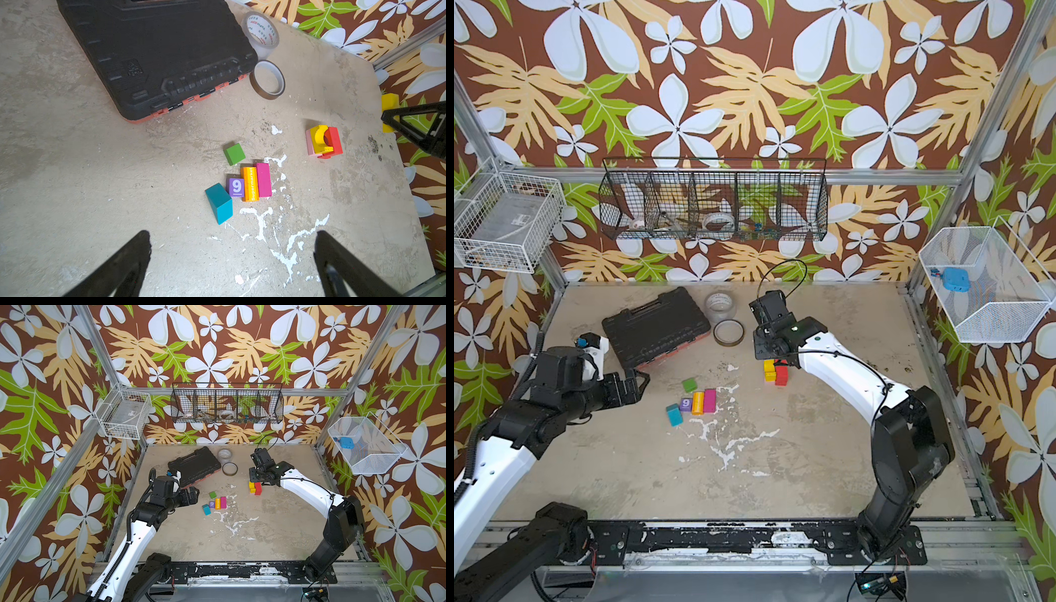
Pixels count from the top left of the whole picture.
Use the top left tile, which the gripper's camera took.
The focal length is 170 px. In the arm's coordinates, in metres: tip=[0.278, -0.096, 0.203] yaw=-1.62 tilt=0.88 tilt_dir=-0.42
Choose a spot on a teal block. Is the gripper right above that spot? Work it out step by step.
Teal block: at (219, 202)
Spot straight below the gripper: (179, 221)
Error right in the image ≈ 0.054 m
Error up in the image ≈ 0.026 m
Image right, in the arm's axes = (cos(yaw), sin(yaw)) = (cos(-1.62), sin(-1.62)) = (-0.049, -0.999)
Image up, in the arm's axes = (-sin(yaw), cos(yaw)) = (0.999, -0.049)
Move = error right * image right + error up * image up = 0.054 * (-0.049, -0.999) + 0.026 * (0.999, -0.049) = (0.023, -0.055) m
Goal = tip + move = (0.278, -0.096) + (0.023, -0.055) = (0.301, -0.151) m
Length of the move = sqrt(0.023^2 + (-0.055)^2) = 0.060 m
Lined up (within 0.02 m)? 0.060 >= 0.02, so no
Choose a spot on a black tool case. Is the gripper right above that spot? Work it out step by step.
Black tool case: at (154, 49)
Spot straight below the gripper: (179, 221)
Error right in the image ≈ -0.069 m
Error up in the image ≈ 0.227 m
Image right, in the arm's axes = (cos(yaw), sin(yaw)) = (cos(-1.62), sin(-1.62)) = (-0.049, -0.999)
Image up, in the arm's axes = (-sin(yaw), cos(yaw)) = (0.999, -0.049)
Move = error right * image right + error up * image up = -0.069 * (-0.049, -0.999) + 0.227 * (0.999, -0.049) = (0.230, 0.058) m
Goal = tip + move = (0.278, -0.096) + (0.230, 0.058) = (0.508, -0.038) m
Length of the move = sqrt(0.230^2 + 0.058^2) = 0.237 m
Lined up (within 0.02 m)? 0.237 >= 0.02, so no
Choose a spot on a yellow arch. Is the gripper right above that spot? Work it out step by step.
Yellow arch: at (320, 136)
Spot straight below the gripper: (179, 221)
Error right in the image ≈ 0.299 m
Error up in the image ≈ 0.169 m
Image right, in the arm's axes = (cos(yaw), sin(yaw)) = (cos(-1.62), sin(-1.62)) = (-0.049, -0.999)
Image up, in the arm's axes = (-sin(yaw), cos(yaw)) = (0.999, -0.049)
Move = error right * image right + error up * image up = 0.299 * (-0.049, -0.999) + 0.169 * (0.999, -0.049) = (0.154, -0.307) m
Goal = tip + move = (0.278, -0.096) + (0.154, -0.307) = (0.432, -0.403) m
Length of the move = sqrt(0.154^2 + (-0.307)^2) = 0.343 m
Lined up (within 0.02 m)? 0.343 >= 0.02, so no
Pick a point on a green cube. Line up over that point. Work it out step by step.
Green cube: at (234, 154)
Spot straight below the gripper: (179, 221)
Error right in the image ≈ 0.084 m
Error up in the image ≈ 0.106 m
Image right, in the arm's axes = (cos(yaw), sin(yaw)) = (cos(-1.62), sin(-1.62)) = (-0.049, -0.999)
Image up, in the arm's axes = (-sin(yaw), cos(yaw)) = (0.999, -0.049)
Move = error right * image right + error up * image up = 0.084 * (-0.049, -0.999) + 0.106 * (0.999, -0.049) = (0.102, -0.089) m
Goal = tip + move = (0.278, -0.096) + (0.102, -0.089) = (0.380, -0.185) m
Length of the move = sqrt(0.102^2 + (-0.089)^2) = 0.135 m
Lined up already (within 0.02 m)? 0.135 >= 0.02, so no
